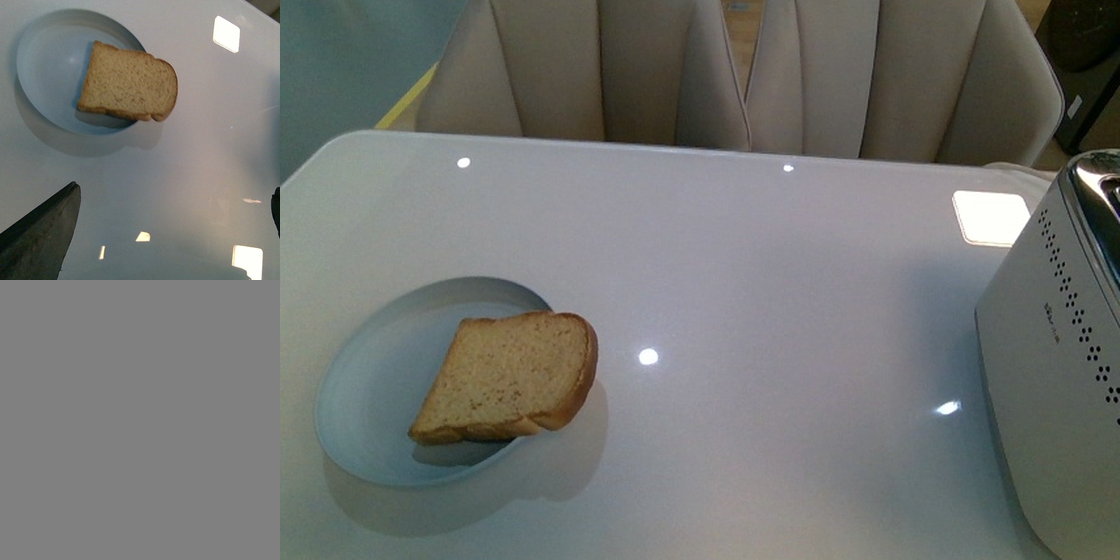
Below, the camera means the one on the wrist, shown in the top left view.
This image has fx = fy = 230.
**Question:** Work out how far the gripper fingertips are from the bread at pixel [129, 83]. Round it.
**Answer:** 27 cm

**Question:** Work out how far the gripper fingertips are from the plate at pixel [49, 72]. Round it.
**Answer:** 30 cm

